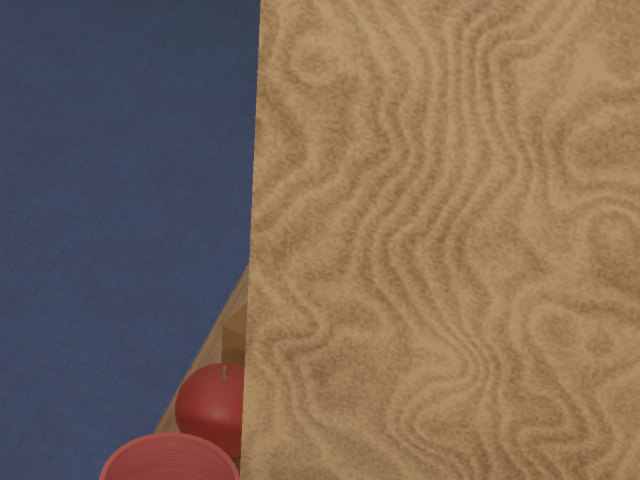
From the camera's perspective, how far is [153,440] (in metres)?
1.42

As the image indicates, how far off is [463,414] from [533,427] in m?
0.04

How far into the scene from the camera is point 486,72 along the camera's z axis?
111.5 centimetres

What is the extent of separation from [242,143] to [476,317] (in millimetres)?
1773

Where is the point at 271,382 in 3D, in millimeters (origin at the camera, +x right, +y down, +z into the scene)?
(-26, 76, 1300)

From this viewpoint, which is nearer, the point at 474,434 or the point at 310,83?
the point at 310,83

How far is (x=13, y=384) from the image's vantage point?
2652 mm

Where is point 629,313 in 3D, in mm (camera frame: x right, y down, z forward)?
(150, 36, 1178)

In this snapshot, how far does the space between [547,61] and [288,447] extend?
0.32m

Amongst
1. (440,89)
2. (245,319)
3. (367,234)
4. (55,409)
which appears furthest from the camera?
(55,409)

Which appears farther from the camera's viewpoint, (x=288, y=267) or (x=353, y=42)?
(x=288, y=267)

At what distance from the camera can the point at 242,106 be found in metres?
3.03

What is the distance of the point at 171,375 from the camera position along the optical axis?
2674 millimetres

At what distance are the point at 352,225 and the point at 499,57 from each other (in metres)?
0.14

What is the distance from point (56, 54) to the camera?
3.08m

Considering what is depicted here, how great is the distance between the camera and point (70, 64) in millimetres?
3071

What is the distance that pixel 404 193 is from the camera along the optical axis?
1180 millimetres

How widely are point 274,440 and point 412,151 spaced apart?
237mm

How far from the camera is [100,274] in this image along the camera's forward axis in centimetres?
278.8

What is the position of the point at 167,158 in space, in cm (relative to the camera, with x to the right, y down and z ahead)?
(-18.5, -9.9, 294.5)

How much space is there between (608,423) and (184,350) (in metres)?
1.50

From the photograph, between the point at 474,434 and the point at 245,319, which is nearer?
the point at 474,434

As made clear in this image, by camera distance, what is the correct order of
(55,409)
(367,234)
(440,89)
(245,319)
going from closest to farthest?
(440,89), (367,234), (245,319), (55,409)
